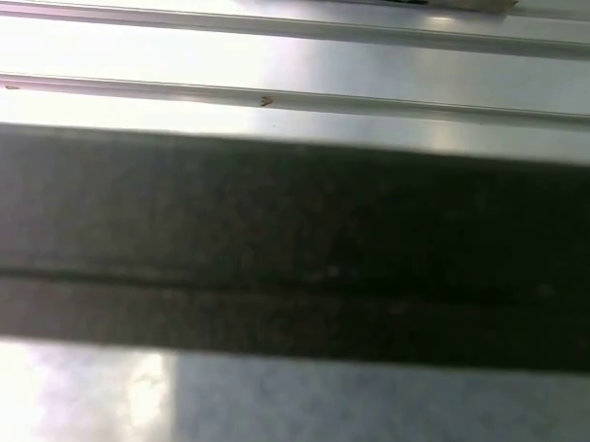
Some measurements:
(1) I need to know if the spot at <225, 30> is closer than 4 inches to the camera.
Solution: No.
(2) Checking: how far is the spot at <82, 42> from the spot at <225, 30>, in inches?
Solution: 3 inches.
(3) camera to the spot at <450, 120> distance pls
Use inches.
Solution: 8 inches.
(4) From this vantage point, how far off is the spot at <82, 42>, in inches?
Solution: 8 inches.
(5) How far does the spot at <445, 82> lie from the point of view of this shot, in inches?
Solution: 8 inches.
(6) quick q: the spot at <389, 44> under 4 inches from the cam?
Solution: No.
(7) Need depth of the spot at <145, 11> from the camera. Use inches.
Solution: 8 inches.
